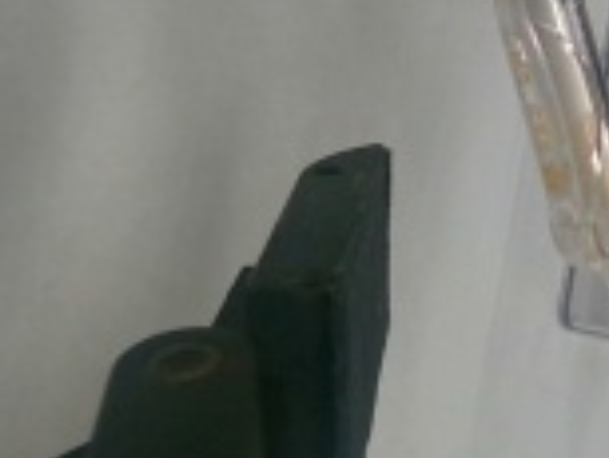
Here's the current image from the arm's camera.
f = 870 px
Operator: Which is closer to where the photo was taken from, the surface at (45, 448) or the surface at (527, 444)?
Robot: surface at (45, 448)
Operator: Tell me the distance from the viewpoint to the surface at (41, 384). Use inches. Just the number.
Robot: 5.0
Operator: Let me know the depth of the surface at (288, 412). Use inches. Just the number.
Robot: 2.9
Operator: Between the surface at (141, 388) and the surface at (141, 161), which is further from where the shot was taken?
Robot: surface at (141, 161)
